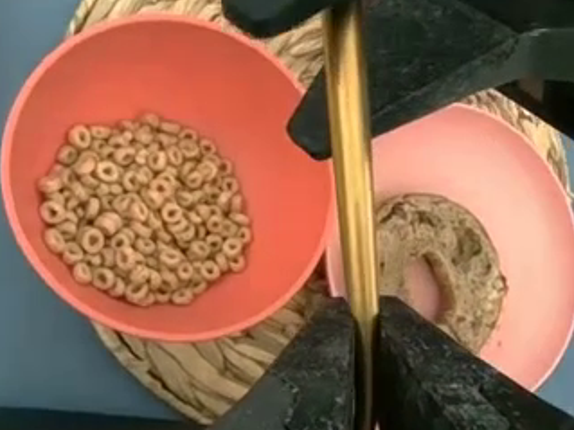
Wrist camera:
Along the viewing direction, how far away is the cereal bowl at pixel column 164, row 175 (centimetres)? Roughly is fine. About 30 centimetres.
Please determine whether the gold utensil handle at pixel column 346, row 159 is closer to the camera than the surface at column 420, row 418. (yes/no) No.
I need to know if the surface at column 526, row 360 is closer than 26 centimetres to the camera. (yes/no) No.
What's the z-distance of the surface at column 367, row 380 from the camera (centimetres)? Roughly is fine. About 9 centimetres.
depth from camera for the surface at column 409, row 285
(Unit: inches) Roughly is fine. About 14 inches.
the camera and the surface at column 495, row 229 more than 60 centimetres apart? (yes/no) No.
